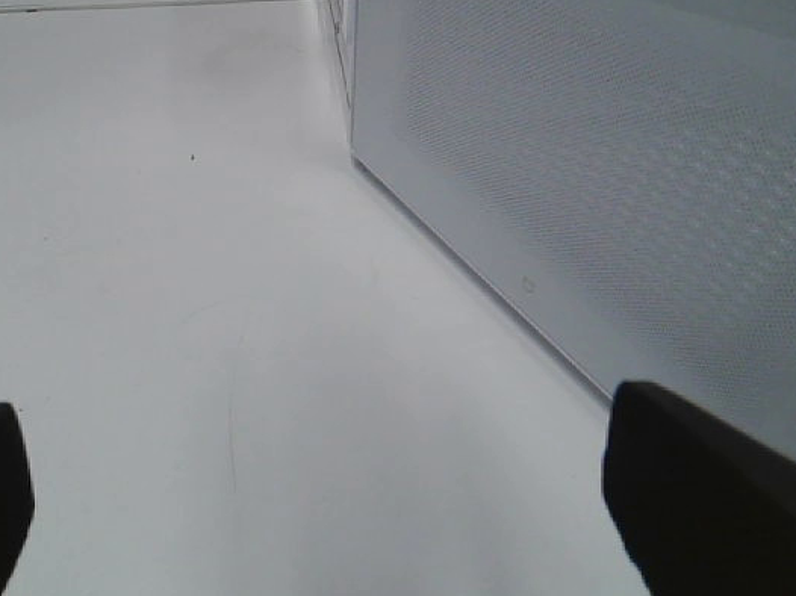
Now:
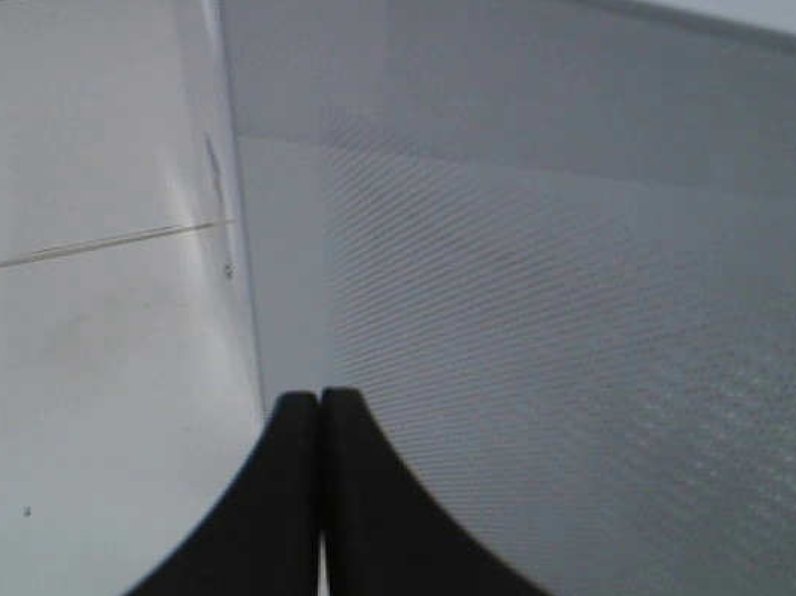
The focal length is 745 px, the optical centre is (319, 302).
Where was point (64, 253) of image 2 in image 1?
[216, 2]
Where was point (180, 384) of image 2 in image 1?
[294, 102]
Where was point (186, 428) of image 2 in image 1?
[295, 128]
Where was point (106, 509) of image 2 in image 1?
[240, 165]
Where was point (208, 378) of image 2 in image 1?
[313, 101]
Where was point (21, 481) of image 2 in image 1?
[187, 142]
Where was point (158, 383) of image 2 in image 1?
[278, 99]
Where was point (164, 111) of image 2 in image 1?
out of view
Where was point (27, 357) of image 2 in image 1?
[190, 70]
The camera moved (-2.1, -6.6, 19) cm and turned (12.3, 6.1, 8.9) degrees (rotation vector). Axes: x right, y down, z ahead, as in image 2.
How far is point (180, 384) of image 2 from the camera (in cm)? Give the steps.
In image 1: (294, 102)
Lens distortion: small
Corrected for the turn = (294, 102) rotated by (-12.3, -6.1, -8.9) degrees = (198, 277)
Parallax in y = 277 - 384 = -107 px
Pixels from centre = 277 - 302 = -25 px
Depth = (focal length * move down - pixels from centre * move ahead) / parallax = (745 * (-6.6) - (-25) * 19) / (-107) = (-4917 - (-475)) / (-107) = -4442 / (-107) = 41.5 cm
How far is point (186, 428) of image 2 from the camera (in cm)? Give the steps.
In image 1: (295, 128)
Lens distortion: small
Corrected for the turn = (295, 128) rotated by (-12.3, -6.1, -8.9) degrees = (203, 301)
Parallax in y = 301 - 428 = -127 px
Pixels from centre = 301 - 302 = -1 px
Depth = (focal length * move down - pixels from centre * move ahead) / parallax = (745 * (-6.6) - (-1) * 19) / (-127) = (-4917 - (-19)) / (-127) = -4898 / (-127) = 38.6 cm
